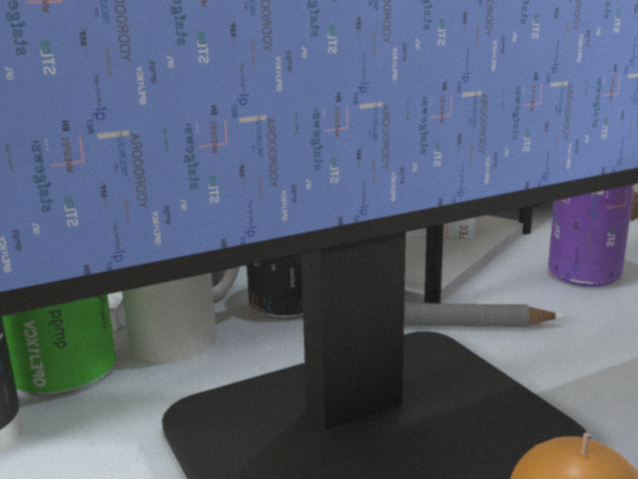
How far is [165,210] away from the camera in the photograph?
1.072 ft

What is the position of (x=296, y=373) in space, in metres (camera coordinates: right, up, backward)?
(-0.015, -0.091, -0.485)

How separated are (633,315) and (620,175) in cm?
16.4

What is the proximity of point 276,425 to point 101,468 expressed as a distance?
10.3 centimetres

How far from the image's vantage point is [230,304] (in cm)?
61.4

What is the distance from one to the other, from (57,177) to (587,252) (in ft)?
1.52

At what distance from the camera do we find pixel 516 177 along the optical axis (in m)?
0.42

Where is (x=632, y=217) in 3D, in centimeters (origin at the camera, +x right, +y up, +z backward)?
(34.9, 2.5, -78.9)

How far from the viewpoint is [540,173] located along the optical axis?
42.9 cm

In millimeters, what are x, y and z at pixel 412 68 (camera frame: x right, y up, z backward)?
(48, 87, -365)

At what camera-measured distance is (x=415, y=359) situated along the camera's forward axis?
1.638 feet

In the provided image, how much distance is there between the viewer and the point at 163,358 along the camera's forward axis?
0.52m

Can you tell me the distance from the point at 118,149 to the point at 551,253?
452 mm

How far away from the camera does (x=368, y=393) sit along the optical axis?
0.43 metres

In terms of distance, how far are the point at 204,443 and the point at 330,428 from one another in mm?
74

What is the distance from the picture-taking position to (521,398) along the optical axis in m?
0.45

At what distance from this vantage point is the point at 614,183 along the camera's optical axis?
1.521 feet

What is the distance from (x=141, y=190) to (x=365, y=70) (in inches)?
4.86
